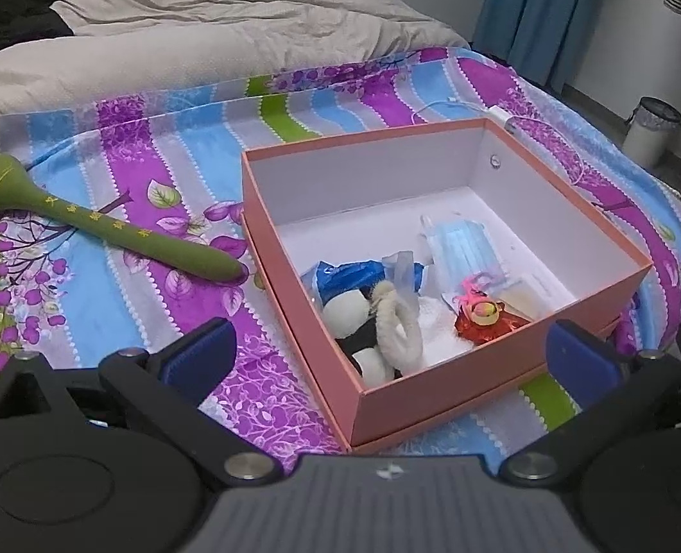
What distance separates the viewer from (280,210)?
57.6 cm

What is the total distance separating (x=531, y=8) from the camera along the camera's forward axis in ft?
6.60

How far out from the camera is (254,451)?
0.07 m

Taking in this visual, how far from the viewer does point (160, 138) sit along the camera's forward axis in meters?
0.67

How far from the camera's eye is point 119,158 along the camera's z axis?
0.63 metres

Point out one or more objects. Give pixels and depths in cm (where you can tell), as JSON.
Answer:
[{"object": "blue pack", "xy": [344, 271], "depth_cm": 47.3}, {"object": "open pink box", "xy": [495, 386], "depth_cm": 41.4}, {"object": "cream ring", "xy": [386, 322]}, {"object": "green long-handled soft toy", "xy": [92, 219], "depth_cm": 52.7}, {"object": "grey duvet", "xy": [188, 21]}, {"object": "small red toy", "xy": [480, 318], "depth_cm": 47.3}]

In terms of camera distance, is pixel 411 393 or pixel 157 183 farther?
pixel 157 183

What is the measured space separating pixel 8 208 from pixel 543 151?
0.83 meters

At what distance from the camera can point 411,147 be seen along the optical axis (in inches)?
23.11

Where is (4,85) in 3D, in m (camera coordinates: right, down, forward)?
(-0.576, -0.290, 0.611)

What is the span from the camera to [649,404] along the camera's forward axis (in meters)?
0.07

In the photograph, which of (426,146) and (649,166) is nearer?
(426,146)

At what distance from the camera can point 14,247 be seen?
19.86 inches

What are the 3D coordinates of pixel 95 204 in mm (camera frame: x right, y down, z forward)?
(-326, -84, 573)

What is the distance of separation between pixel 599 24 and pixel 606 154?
1786 millimetres

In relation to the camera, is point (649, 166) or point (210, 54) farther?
point (649, 166)

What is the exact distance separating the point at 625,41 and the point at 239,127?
2117mm

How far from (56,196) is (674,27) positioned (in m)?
2.41
